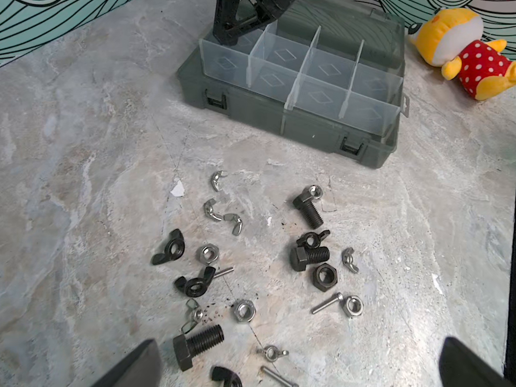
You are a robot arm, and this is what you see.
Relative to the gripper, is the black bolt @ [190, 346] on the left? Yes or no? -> Yes.
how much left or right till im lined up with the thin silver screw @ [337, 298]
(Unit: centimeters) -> Right by 3.7 cm.
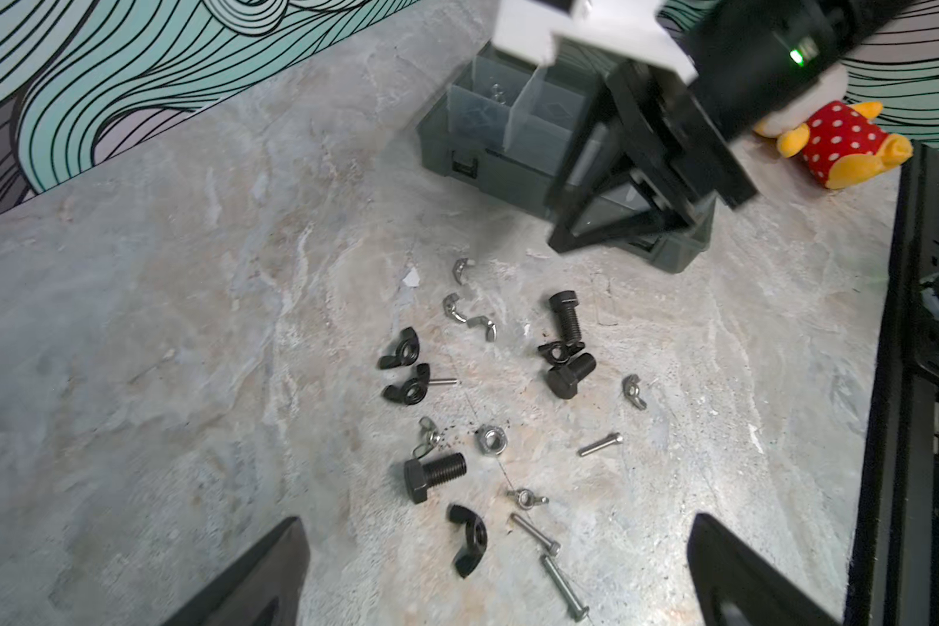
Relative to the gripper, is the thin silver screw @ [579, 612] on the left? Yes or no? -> No.
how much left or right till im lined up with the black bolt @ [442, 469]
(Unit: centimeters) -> Left by 3.9 cm.
